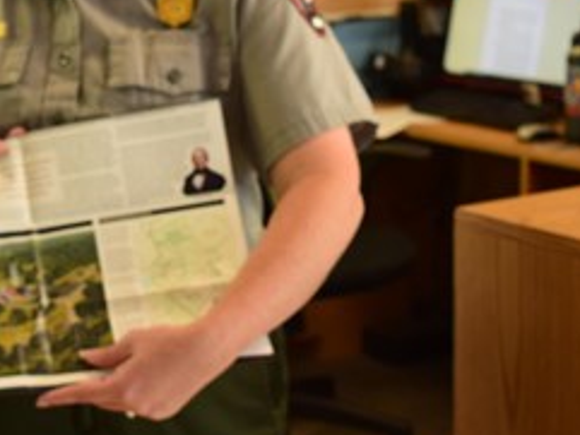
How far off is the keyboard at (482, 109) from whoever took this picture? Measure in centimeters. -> 479.4 centimeters
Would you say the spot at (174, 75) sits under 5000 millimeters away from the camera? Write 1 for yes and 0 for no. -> 1
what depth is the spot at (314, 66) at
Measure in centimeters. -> 285.5 centimeters
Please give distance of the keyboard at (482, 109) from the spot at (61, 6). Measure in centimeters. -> 204.4 centimeters
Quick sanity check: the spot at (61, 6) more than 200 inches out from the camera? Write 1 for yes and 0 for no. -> 0
